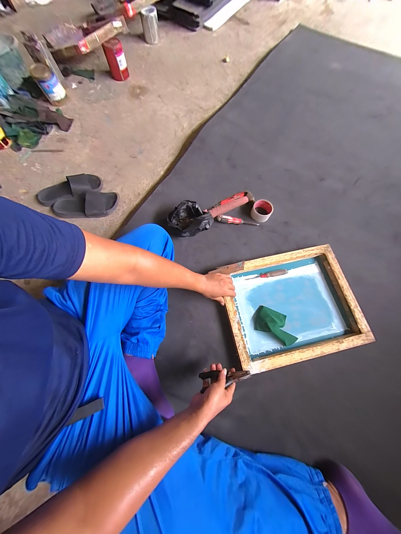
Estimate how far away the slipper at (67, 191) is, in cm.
79.4
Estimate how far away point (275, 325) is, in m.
0.62
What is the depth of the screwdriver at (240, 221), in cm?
76.2
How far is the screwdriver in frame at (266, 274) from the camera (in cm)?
70.3
